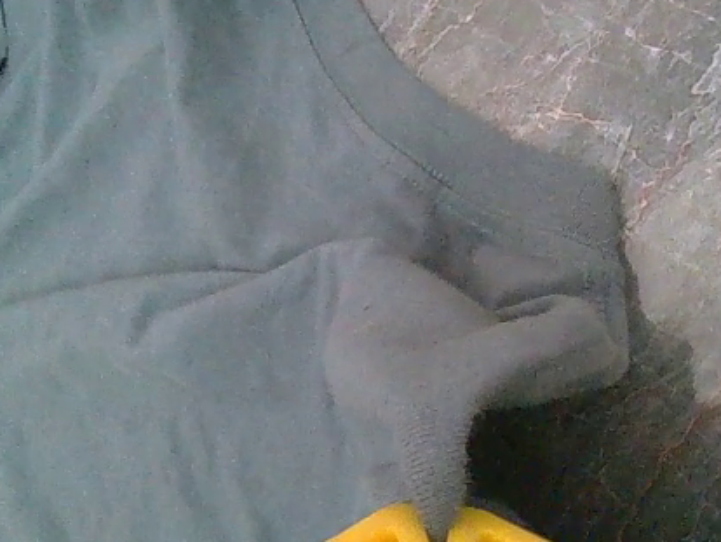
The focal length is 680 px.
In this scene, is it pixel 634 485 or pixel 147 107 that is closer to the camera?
pixel 634 485

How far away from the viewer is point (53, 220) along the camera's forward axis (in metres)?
0.34

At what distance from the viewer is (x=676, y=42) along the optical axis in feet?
0.65

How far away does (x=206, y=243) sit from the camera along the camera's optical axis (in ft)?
0.94

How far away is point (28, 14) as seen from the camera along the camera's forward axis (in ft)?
1.27

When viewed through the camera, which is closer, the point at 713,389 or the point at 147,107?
the point at 713,389

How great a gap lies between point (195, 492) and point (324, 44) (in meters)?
0.19

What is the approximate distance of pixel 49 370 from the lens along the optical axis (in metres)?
0.33

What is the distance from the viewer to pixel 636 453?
0.632 feet

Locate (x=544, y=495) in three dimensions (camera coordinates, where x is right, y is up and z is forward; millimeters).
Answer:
(58, -71, 207)

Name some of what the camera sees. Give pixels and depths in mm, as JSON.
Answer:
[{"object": "plain grey t-shirt", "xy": [143, 314], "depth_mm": 294}]

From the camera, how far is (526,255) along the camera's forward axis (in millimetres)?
217

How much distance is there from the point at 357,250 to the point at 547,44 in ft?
0.31

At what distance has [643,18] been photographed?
0.674 ft

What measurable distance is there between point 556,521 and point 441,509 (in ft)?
0.44

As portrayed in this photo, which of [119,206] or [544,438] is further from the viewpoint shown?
[119,206]

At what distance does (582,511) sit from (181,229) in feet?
0.64

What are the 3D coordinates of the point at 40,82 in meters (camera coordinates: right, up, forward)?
(-0.157, 0.093, 0.360)
